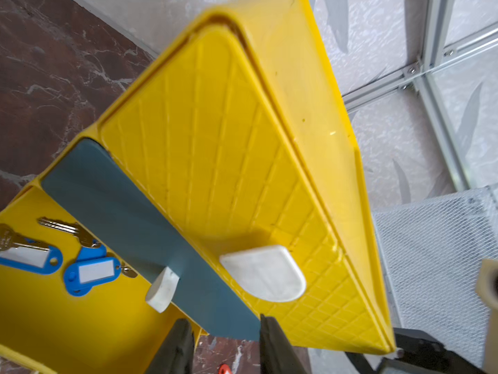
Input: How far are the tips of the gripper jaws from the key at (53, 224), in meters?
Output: 0.187 meters.
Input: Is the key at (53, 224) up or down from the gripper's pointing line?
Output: Down.
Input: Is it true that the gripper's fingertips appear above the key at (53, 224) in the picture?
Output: No.
